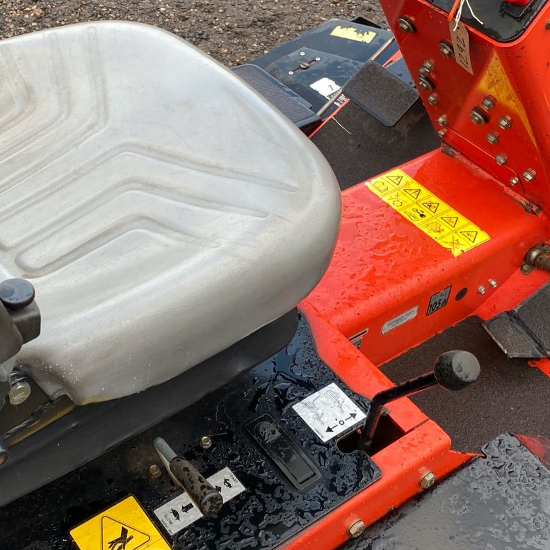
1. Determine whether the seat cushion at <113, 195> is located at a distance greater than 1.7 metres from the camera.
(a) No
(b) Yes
(a)
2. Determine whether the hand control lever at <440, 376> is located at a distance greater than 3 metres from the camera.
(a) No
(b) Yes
(a)
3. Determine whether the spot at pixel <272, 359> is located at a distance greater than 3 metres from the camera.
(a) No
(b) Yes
(a)
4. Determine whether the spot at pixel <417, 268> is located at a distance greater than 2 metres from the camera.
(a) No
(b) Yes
(a)
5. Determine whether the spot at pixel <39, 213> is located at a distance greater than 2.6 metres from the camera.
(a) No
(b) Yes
(a)
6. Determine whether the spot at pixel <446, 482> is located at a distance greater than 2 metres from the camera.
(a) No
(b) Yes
(a)
